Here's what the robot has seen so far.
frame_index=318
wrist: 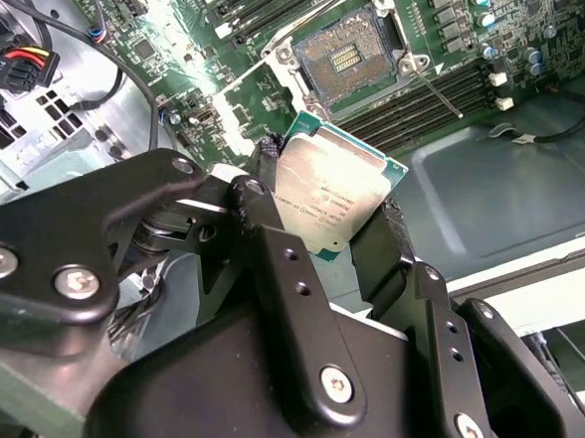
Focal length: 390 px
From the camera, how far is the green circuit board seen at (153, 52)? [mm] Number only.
275

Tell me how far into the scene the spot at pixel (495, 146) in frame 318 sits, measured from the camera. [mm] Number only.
275

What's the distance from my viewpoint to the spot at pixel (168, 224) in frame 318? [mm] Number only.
108

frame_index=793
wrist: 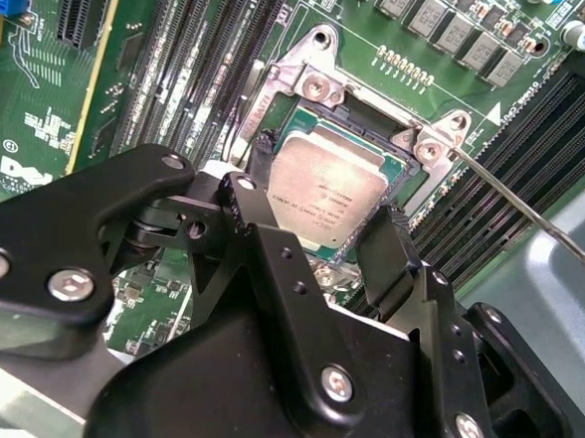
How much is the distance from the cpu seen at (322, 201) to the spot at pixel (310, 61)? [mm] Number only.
50

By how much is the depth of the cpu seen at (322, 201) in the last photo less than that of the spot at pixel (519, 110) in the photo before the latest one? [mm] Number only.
137

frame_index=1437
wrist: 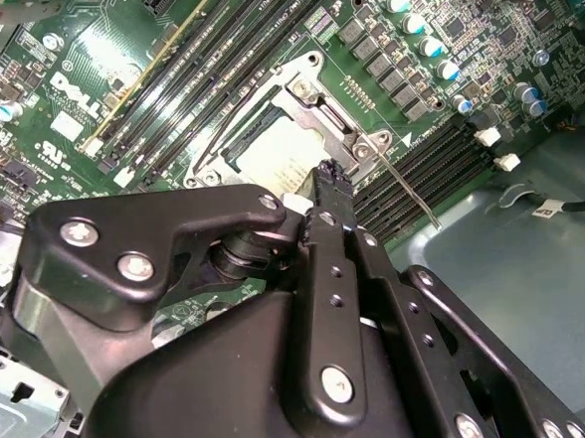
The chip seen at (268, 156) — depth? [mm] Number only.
208

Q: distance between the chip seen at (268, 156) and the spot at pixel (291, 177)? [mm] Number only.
17

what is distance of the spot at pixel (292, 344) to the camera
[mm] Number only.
73

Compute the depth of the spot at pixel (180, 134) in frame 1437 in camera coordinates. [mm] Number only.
207

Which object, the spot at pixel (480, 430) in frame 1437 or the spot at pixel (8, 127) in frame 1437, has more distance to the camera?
spot at pixel (8, 127) in frame 1437

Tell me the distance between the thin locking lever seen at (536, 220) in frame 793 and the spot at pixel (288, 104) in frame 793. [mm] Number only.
84

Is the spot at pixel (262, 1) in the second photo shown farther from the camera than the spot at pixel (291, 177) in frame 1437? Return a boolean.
false

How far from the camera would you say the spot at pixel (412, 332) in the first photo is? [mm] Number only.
96

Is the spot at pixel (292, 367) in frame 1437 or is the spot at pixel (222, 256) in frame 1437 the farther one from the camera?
spot at pixel (222, 256) in frame 1437

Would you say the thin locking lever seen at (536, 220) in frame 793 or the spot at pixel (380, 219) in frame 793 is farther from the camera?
spot at pixel (380, 219) in frame 793

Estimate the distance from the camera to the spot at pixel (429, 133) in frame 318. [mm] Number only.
304

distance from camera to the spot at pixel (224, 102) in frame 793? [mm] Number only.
134

